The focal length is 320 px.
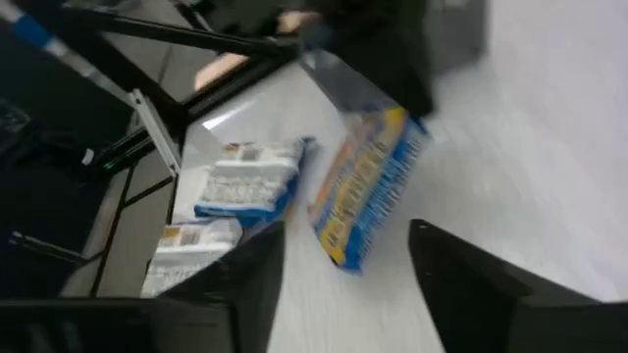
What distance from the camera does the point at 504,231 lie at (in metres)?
0.229

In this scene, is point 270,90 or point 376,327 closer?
point 376,327

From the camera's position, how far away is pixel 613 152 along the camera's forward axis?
222 millimetres

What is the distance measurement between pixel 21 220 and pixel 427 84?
256.1 cm

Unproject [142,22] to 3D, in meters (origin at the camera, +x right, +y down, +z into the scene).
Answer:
(-0.239, -0.216, 0.435)

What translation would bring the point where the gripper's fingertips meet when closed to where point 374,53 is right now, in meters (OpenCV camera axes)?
(0.023, -0.088, 0.068)

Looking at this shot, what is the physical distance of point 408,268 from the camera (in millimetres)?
249

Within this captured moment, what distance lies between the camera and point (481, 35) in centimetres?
30.0

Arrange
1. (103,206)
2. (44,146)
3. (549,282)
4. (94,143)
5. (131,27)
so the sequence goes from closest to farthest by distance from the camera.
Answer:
(549,282) < (131,27) < (44,146) < (94,143) < (103,206)

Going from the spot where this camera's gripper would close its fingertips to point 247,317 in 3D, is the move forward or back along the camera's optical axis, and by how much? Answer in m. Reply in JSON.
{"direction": "back", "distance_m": 0.043}

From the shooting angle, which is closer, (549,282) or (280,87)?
(549,282)

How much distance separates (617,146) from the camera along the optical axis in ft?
0.731

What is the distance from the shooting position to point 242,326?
6.3 centimetres

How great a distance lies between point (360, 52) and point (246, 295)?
6.03 inches

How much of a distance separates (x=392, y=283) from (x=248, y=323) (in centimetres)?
20.4

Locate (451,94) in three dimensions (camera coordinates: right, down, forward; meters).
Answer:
(0.139, -0.085, 0.320)

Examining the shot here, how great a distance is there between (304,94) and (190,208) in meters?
0.222

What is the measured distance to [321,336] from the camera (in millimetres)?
254

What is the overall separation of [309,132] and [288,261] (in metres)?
0.164

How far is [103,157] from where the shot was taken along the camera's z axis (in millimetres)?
623

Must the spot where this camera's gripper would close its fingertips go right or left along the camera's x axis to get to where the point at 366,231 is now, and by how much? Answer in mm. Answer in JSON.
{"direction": "right", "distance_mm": 24}

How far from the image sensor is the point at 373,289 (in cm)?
25.4

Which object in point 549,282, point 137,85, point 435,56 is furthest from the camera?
point 137,85

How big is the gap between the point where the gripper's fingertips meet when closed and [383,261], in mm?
168

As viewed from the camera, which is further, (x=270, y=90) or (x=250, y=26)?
(x=270, y=90)

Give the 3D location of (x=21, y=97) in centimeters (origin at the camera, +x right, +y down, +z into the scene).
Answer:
(-204.0, -56.0, 217.6)

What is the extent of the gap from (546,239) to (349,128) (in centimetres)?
21.5
